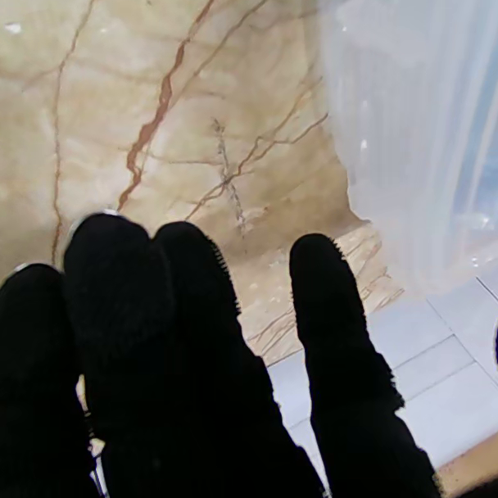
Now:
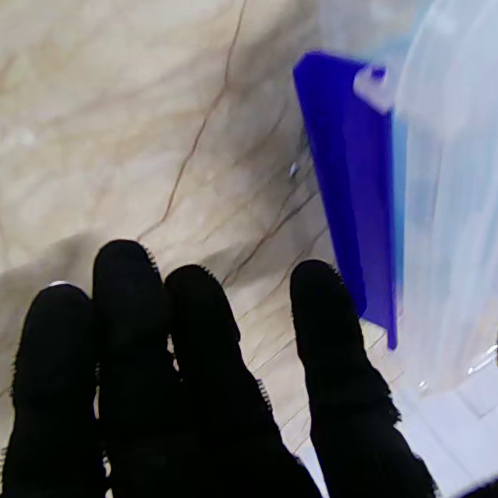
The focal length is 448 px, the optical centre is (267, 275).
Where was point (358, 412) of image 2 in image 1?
on the gripper
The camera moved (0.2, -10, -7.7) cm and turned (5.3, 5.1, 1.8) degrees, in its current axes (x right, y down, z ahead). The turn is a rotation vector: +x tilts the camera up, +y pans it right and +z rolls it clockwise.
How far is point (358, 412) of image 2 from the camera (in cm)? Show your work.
Same point in image 1: it moves with the camera, so can't triangulate
Estimated depth ≈ 10.8 cm
